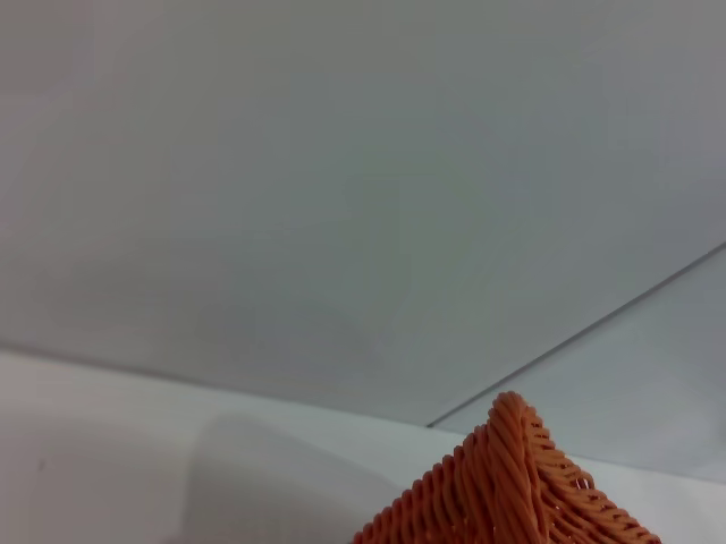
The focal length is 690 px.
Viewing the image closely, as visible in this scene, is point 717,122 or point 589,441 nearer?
point 717,122

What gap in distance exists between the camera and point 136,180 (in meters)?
0.22

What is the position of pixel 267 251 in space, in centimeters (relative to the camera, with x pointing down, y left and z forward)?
(-0.9, 3.4, 26.3)

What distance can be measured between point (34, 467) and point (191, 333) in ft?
0.26

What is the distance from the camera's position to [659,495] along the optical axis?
0.65 m

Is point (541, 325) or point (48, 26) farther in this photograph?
point (541, 325)

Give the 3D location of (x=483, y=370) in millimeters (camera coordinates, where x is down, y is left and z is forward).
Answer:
(55, -73, 396)

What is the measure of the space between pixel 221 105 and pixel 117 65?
0.099 feet

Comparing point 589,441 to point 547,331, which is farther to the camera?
point 589,441

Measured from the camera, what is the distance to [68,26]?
0.17m

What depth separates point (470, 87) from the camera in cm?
21.6

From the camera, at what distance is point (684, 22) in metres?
0.21

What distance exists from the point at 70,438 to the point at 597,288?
250 mm

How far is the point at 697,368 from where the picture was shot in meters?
0.47

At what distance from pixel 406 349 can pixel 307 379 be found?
5.4 centimetres

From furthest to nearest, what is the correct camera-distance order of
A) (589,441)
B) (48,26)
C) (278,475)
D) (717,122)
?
(589,441) > (278,475) > (717,122) > (48,26)

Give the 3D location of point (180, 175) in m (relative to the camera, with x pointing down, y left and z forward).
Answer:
(-0.032, 0.055, 0.220)

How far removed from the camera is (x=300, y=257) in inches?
10.64

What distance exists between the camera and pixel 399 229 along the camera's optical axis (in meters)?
0.27

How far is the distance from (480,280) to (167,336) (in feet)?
0.46

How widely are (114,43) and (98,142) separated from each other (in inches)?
1.38

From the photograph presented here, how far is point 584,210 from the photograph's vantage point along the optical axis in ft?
0.93

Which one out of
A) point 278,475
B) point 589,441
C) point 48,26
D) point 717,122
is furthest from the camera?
point 589,441
